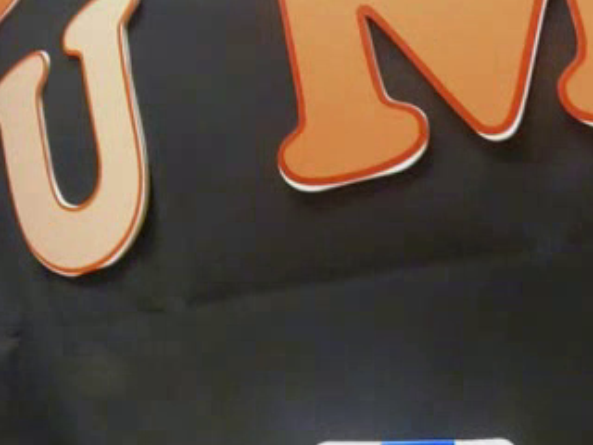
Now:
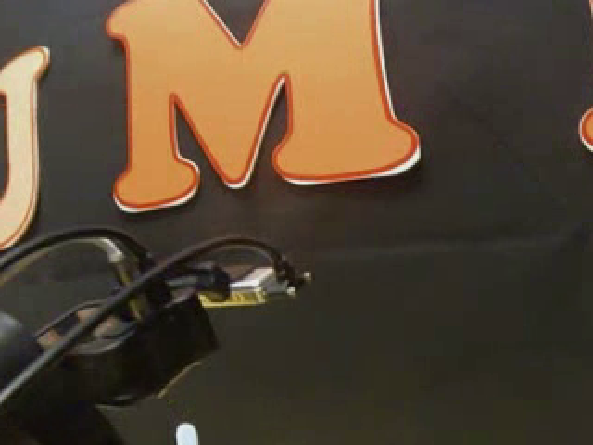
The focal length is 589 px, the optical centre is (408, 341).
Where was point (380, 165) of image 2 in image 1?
out of view
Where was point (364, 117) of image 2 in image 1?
out of view
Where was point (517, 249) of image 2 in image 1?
out of view
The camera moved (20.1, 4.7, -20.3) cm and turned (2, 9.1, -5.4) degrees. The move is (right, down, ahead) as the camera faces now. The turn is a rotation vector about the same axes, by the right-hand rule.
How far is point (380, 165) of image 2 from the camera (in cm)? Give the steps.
Same point in image 1: out of view, so can't triangulate
Estimated depth ≈ 54.9 cm
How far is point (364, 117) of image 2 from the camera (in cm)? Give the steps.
Same point in image 1: out of view, so can't triangulate
Estimated depth ≈ 53.8 cm
